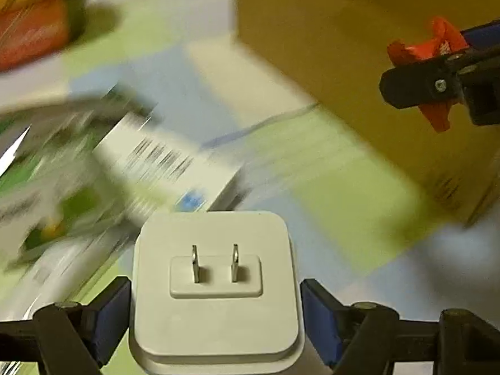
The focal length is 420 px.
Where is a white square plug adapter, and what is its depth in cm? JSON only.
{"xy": [214, 283], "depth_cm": 13.5}
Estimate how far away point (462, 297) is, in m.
0.262
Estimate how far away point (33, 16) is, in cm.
42.7
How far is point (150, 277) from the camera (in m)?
0.137
